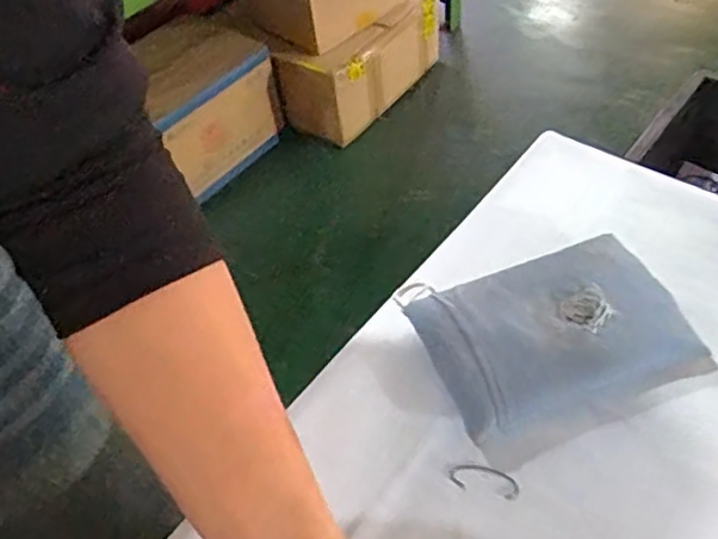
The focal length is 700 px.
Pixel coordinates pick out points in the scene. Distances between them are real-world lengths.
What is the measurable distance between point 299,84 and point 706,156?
94.0 cm

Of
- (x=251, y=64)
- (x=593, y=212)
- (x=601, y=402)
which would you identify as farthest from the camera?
(x=251, y=64)

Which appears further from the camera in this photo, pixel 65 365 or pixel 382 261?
pixel 382 261

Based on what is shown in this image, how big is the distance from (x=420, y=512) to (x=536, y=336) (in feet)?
0.422

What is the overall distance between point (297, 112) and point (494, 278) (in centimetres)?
114.0

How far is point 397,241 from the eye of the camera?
1590 mm

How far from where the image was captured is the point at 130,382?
291mm

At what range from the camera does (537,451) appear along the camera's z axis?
419mm

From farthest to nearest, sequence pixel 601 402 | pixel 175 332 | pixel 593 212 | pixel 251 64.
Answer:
pixel 251 64 → pixel 593 212 → pixel 601 402 → pixel 175 332

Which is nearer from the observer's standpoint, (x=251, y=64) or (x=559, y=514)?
(x=559, y=514)

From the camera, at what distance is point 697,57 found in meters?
1.696

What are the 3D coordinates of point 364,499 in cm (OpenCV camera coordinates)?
(0.3, 13.4, 41.5)

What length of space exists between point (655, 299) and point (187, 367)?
0.311 meters

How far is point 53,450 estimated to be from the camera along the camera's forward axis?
45.7cm

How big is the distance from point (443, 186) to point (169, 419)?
1.386 m

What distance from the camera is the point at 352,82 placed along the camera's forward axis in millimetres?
1478

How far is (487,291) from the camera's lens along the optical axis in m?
0.468

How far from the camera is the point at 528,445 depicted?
42.0 cm

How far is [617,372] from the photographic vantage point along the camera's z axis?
1.423ft

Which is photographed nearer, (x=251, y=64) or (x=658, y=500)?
(x=658, y=500)

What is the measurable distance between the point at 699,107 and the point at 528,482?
20.56 inches

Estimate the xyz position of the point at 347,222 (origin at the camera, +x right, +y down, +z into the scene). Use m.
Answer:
(-0.026, -0.111, 1.633)

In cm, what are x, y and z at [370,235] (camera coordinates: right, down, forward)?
(2.7, -7.9, 160.9)
